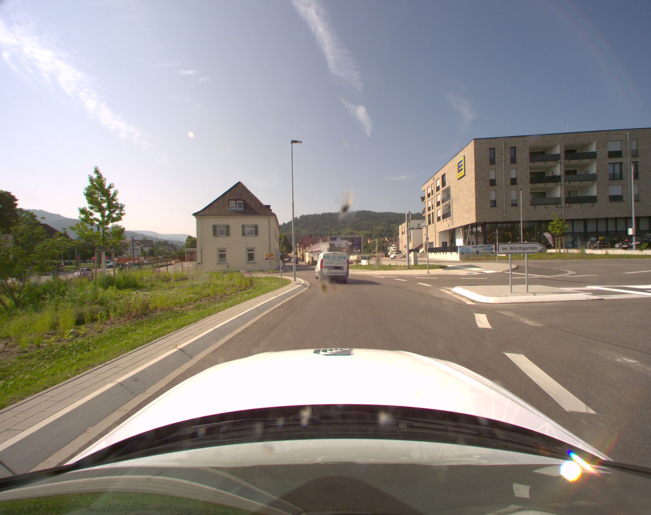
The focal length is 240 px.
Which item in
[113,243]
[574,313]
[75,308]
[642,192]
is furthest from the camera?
[642,192]

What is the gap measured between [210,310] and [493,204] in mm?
41010

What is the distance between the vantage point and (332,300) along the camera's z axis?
337 inches

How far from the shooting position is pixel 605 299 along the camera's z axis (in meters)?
7.99

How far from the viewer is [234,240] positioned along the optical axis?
3705cm

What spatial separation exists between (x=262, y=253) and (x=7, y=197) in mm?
53876

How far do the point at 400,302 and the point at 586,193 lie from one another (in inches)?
1821

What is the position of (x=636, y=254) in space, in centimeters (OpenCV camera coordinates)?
(2726, -16, 2167)

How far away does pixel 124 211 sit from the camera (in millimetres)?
13260

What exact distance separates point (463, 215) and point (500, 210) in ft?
16.8

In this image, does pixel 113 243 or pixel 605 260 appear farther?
pixel 605 260

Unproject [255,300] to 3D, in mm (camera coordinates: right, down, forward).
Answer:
(-2370, 1400, 7770)

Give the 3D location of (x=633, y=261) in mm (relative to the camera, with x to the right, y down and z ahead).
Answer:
(22490, 364, 18080)

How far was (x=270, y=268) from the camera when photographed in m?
37.9

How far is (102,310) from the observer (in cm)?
629

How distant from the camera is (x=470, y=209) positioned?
37511 mm

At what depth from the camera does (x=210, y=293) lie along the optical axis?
8.93 m

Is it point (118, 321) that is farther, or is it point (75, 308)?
point (118, 321)

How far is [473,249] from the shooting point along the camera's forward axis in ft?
111

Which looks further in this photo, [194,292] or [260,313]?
[194,292]

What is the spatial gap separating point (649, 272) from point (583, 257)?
1308cm

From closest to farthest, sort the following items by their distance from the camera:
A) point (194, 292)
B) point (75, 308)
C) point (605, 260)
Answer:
1. point (75, 308)
2. point (194, 292)
3. point (605, 260)

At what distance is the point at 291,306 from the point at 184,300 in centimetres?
368
